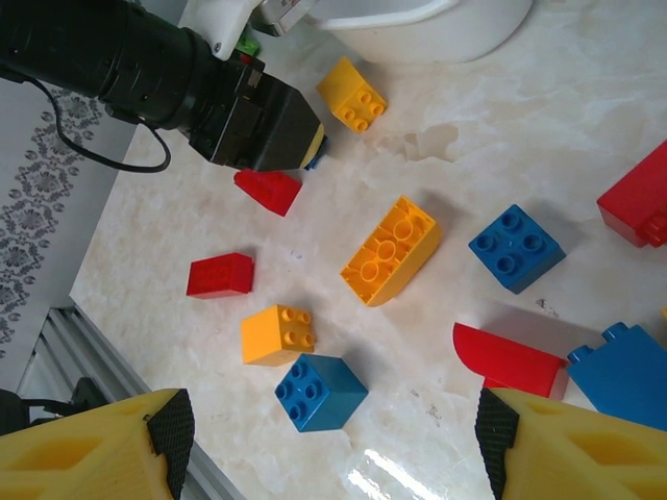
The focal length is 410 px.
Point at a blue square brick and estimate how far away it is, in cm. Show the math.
Pixel: (515, 249)
Edge pixels: (493, 223), (539, 275)
Span in the image = √((539 - 493)² + (275 - 223)²) = 69 px
Real span ≈ 3.4 cm
Depth = focal length × real span / span in the image = 410 × 3.4 / 69 = 20.2 cm
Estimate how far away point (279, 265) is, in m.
0.333
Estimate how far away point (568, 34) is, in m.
0.232
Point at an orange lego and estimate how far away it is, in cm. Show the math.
Pixel: (406, 239)
Edge pixels: (359, 296), (425, 213)
Span in the image = √((425 - 359)² + (296 - 213)²) = 106 px
Real span ≈ 6.3 cm
Depth = focal length × real span / span in the image = 410 × 6.3 / 106 = 24.4 cm
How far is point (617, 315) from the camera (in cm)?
18.3
